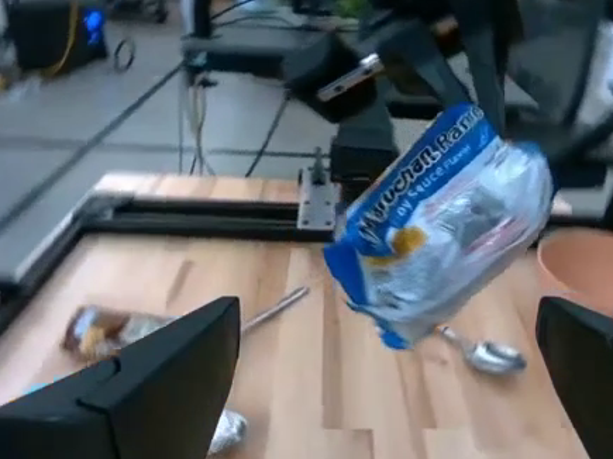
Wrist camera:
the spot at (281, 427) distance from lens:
38.8 centimeters
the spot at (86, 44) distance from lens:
434.6 centimeters
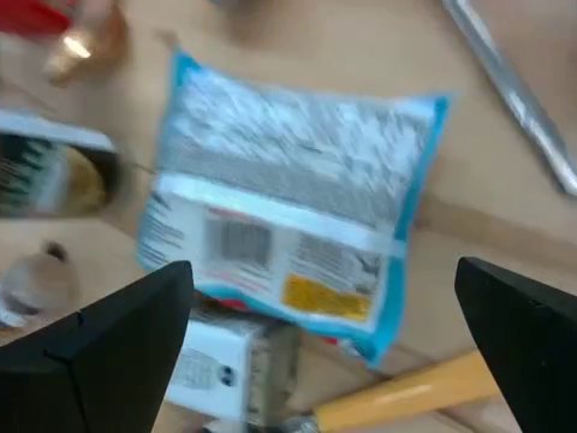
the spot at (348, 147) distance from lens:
15.3 centimeters
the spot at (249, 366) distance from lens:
17.3 centimeters
